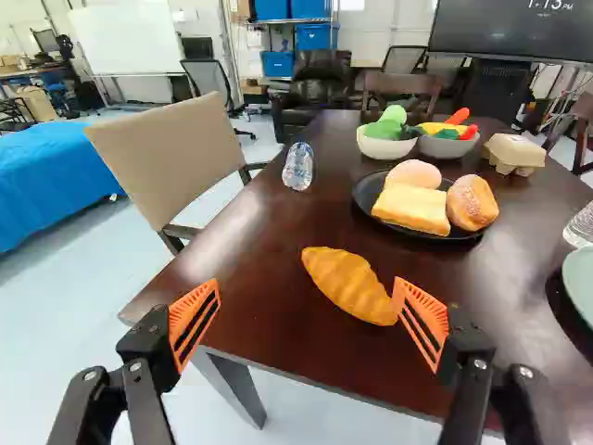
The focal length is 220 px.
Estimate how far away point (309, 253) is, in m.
0.30
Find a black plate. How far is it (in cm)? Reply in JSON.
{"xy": [367, 189], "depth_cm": 47.1}
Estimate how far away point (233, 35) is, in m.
3.02
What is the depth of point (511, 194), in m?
0.47
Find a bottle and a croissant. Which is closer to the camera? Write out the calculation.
Bottle: pixel (297, 171), depth ≈ 46.8 cm
Croissant: pixel (343, 273), depth ≈ 25.4 cm
Comparison: 25.4 < 46.8
Answer: croissant
